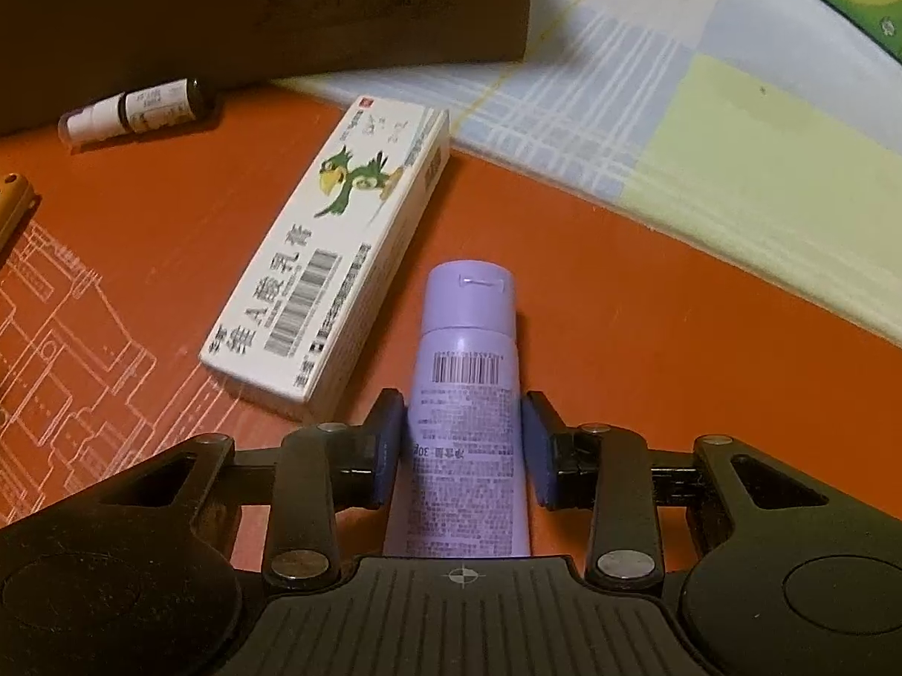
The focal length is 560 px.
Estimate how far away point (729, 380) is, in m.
0.176
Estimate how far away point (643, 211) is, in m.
0.214
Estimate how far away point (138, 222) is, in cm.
21.2
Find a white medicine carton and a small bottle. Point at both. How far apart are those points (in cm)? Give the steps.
White medicine carton: pixel (300, 312), depth ≈ 16.1 cm
Small bottle: pixel (185, 100), depth ≈ 22.9 cm
Difference across the image ≈ 12.3 cm
Depth difference = 22.9 − 16.1 = 6.8 cm
Distance = √(difference across the image² + depth difference²) = √(12.3² + 6.8²) = 14.1 cm
